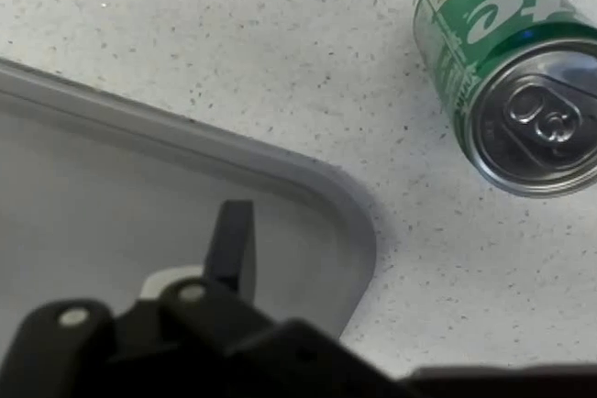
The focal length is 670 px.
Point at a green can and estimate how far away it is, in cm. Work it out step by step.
Pixel: (536, 82)
Edges: (457, 139), (581, 15)
Apparent span = √((581 − 457)² + (139 − 15)²) = 175 px
Actual span ≈ 5.1 cm
Distance = focal length × actual span / apparent span = 670 × 5.1 / 175 = 19.5 cm
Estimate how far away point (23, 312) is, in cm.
35.8
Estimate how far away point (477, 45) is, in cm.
20.9
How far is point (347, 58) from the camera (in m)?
0.299
